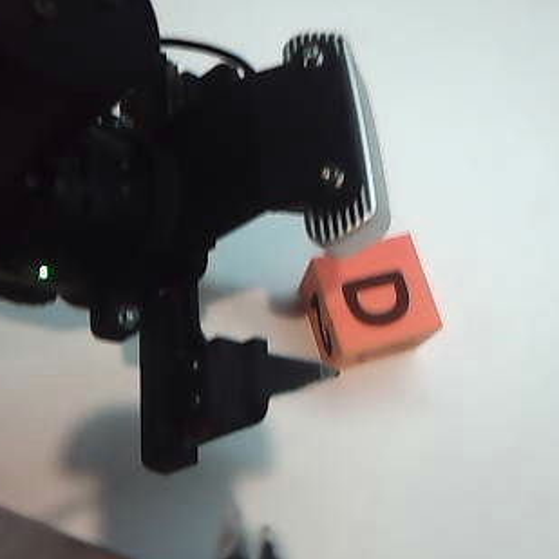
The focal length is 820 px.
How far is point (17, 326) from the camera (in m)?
0.407
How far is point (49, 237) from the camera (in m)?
0.252
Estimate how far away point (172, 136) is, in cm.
29.7
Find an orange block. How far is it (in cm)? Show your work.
Location: (368, 299)
Edge pixels: (309, 318), (427, 284)
Span in pixels = √((427 − 309)² + (318 − 284)²) = 123 px
Physical span ≈ 6.2 cm
Depth = focal length × physical span / span in pixels = 820 × 6.2 / 123 = 41.3 cm
